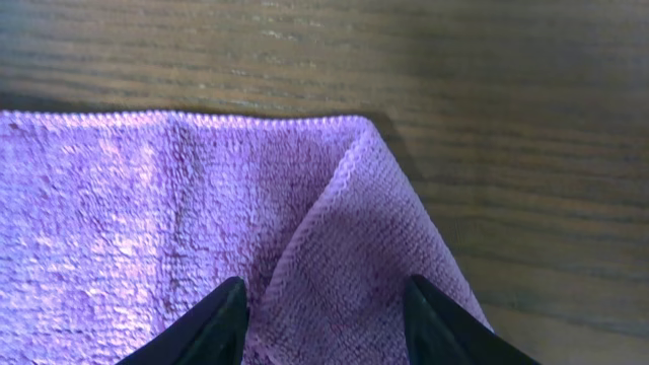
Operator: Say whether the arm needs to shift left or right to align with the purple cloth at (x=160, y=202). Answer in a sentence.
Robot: To line up with the purple cloth at (x=160, y=202), the gripper must shift left.
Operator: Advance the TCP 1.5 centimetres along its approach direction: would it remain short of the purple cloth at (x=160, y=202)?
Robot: Yes.
